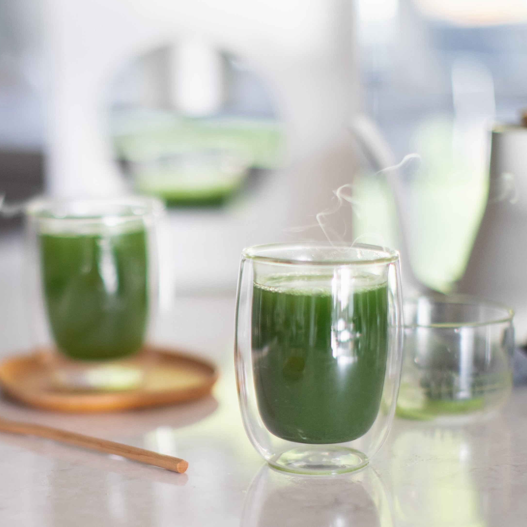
Prompt: Say the depth of the bamboo spoon @ column 58, row 435. In mm, please. Digits only.
Response: 679

Prompt: Estimate the distance that separates the bamboo spoon @ column 58, row 435 and the small empty glass bowl @ column 454, row 358. In mm, please. Digits only.
Response: 226

Prompt: From where this photo was taken, how far away is the green matcha tea @ column 319, row 357? In mm, please. Digits only.
Response: 613

Prompt: Could you check if the small empty glass bowl @ column 454, row 358 is closer to the camera than 1300 mm?
Response: yes

Prompt: I'd like the distance from the camera to the round wooden coaster. In mm, please. Digits only.
Response: 764

Prompt: Depth to the spot at column 255, row 11, please. In mm, please. Digits only.
Response: 1052

